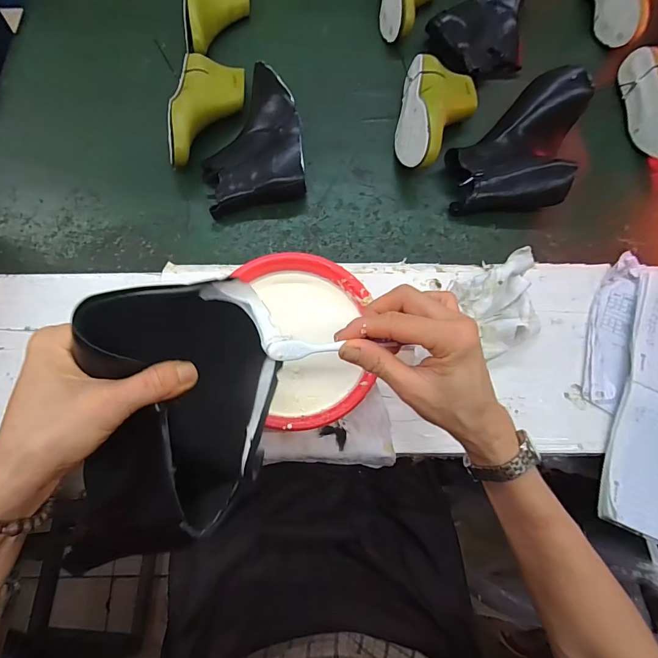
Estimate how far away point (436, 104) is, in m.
0.552
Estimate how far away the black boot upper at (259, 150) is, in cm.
59.8
